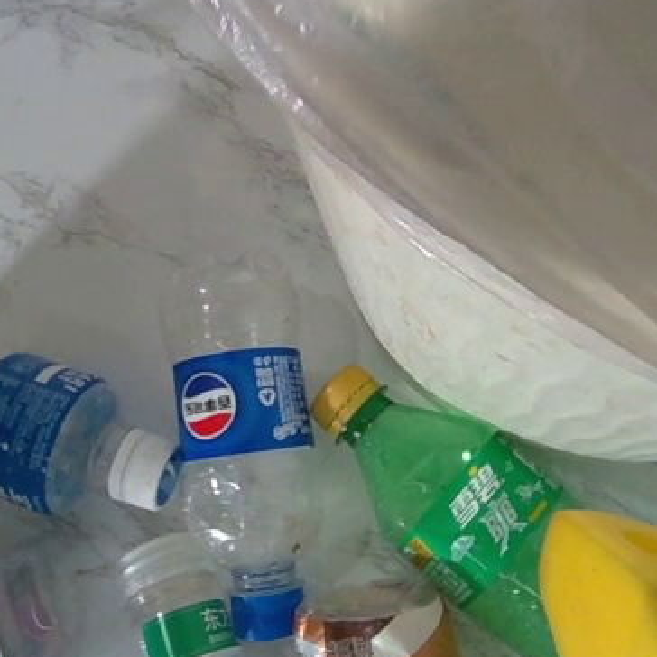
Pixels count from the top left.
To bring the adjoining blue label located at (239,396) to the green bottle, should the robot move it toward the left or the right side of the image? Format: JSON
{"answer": "right"}
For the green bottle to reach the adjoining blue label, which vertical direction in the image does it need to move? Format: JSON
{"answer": "up"}
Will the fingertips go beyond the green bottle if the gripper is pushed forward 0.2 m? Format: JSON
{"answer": true}
